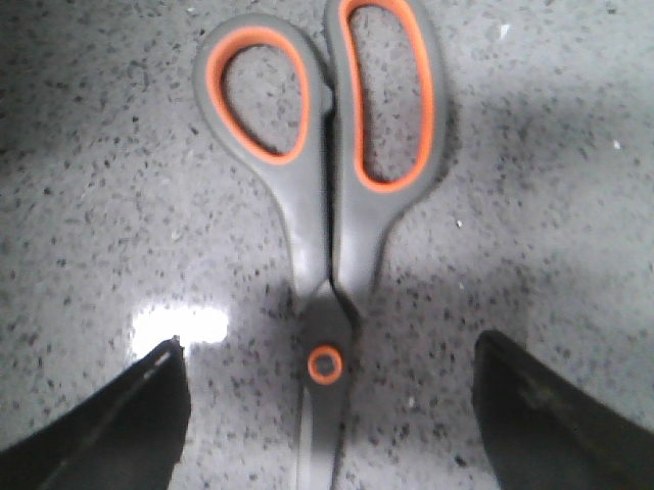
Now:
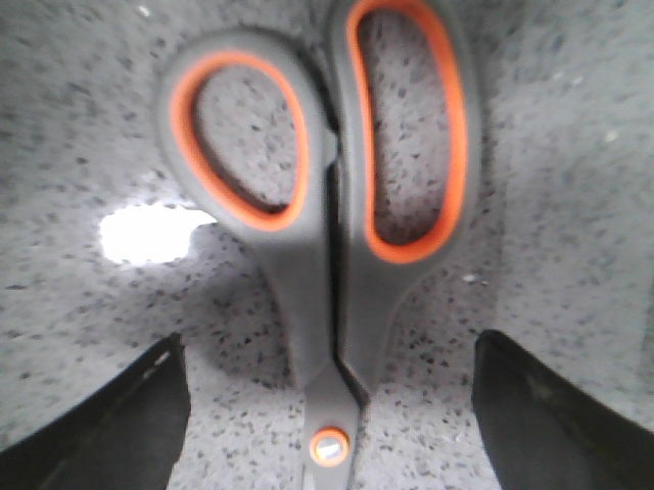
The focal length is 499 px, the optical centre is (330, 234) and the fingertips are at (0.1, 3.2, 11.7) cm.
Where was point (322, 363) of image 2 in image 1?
[319, 281]
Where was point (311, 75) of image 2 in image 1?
[313, 51]
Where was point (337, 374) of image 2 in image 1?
[332, 295]
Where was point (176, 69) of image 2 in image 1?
[212, 41]
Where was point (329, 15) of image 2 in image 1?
[327, 7]
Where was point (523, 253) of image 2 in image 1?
[490, 198]
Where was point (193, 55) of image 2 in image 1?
[224, 30]
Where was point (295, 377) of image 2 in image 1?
[297, 294]
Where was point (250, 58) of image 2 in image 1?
[267, 33]
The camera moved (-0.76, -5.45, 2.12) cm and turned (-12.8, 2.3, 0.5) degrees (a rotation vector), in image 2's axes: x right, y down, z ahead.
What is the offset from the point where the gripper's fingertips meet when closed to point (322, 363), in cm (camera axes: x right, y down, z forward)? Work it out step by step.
In image 1: (319, 281)
Lens distortion: small
With the camera's turn undone = (319, 281) rotated by (12.8, -2.3, -0.5) degrees = (299, 169)
Disparity in y = 169 - 363 = -194 px
Pixels from centre = 169 - 234 = -65 px
Depth = (focal length * move down - pixels from centre * move ahead) / disparity = (499 * (-5.45) - (-65) * 2.12) / (-194) = (-2719.55 - (-137.8)) / (-194) = -2581.75 / (-194) = 13.3 cm
Right of the camera = (x - centre x) * depth / focal length = (322 - 330) * 13.3 / 499 = -0.2 cm
Down from the camera = (y - centre y) * depth / focal length = (363 - 234) * 13.3 / 499 = 3.4 cm
Offset = (right, down, depth) - fingertips = (-0.2, 3.4, 13.3) - (0.1, 3.2, 11.7) = (-0.3, 0.2, 1.6) cm
Between the fingers? maybe
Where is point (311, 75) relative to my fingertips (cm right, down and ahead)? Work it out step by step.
In image 1: (313, 51)
Lens distortion: small
With the camera's turn undone = (313, 51) rotated by (12.8, -2.3, -0.5) degrees = (287, -90)
Disparity in y = -90 - 75 = -165 px
Pixels from centre = -90 - 234 = -324 px
Depth = (focal length * move down - pixels from centre * move ahead) / disparity = (499 * (-5.45) - (-324) * 2.12) / (-165) = (-2719.55 - (-686.88)) / (-165) = -2032.67 / (-165) = 12.3 cm
Right of the camera = (x - centre x) * depth / focal length = (311 - 330) * 12.3 / 499 = -0.5 cm
Down from the camera = (y - centre y) * depth / focal length = (75 - 234) * 12.3 / 499 = -3.9 cm
Offset = (right, down, depth) - fingertips = (-0.5, -3.9, 12.3) - (0.1, 3.2, 11.7) = (-0.6, -7.1, 0.6) cm
Between the fingers? no
